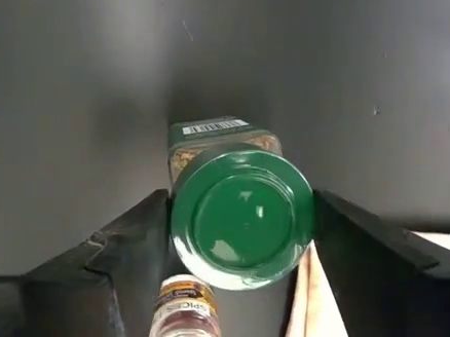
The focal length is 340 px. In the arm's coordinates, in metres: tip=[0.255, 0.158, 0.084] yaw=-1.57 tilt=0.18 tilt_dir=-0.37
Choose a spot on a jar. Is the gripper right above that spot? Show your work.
Jar: pixel (184, 310)
Going straight down, the gripper lands at: (248, 207)
Offset right in the image ≈ -0.024 m
Offset up in the image ≈ -0.082 m
Image right, in the arm's axes = (cos(yaw), sin(yaw)) = (cos(-1.57), sin(-1.57)) = (0.001, -1.000)
Image up, in the arm's axes = (-sin(yaw), cos(yaw)) = (1.000, 0.001)
Move = offset right · image right + offset up · image up = -0.024 · (0.001, -1.000) + (-0.082) · (1.000, 0.001) = (-0.082, 0.024) m
New position = tip + move = (0.255, 0.158) + (-0.082, 0.024) = (0.173, 0.182) m
Length of the move = √((-0.082)² + 0.024²) = 0.085 m
Lined up (within 0.02 m)? 0.085 ≥ 0.02, so no
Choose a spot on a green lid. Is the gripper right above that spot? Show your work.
Green lid: pixel (244, 197)
Going straight down, the gripper lands at: (248, 207)
Offset right in the image ≈ -0.004 m
Offset up in the image ≈ 0.008 m
Image right, in the arm's axes = (cos(yaw), sin(yaw)) = (cos(-1.57), sin(-1.57)) = (0.001, -1.000)
Image up, in the arm's axes = (-sin(yaw), cos(yaw)) = (1.000, 0.001)
Move = offset right · image right + offset up · image up = -0.004 · (0.001, -1.000) + 0.008 · (1.000, 0.001) = (0.008, 0.004) m
New position = tip + move = (0.255, 0.158) + (0.008, 0.004) = (0.263, 0.162) m
Length of the move = √(0.008² + 0.004²) = 0.009 m
Lined up (within 0.02 m)? 0.009 < 0.02, so yes
